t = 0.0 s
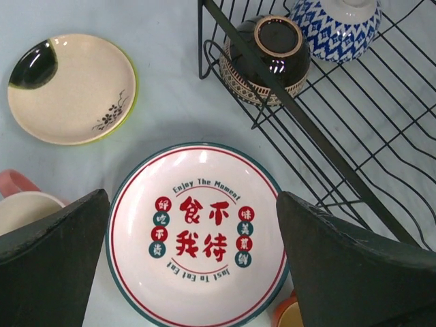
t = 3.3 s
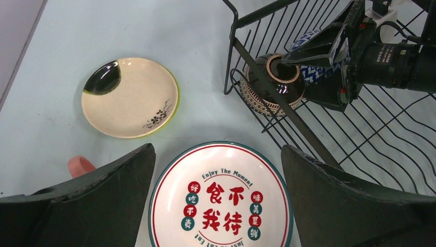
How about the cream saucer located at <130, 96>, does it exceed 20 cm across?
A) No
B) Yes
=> A) No
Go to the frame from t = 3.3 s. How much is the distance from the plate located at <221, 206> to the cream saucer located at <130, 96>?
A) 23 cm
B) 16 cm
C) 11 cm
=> A) 23 cm
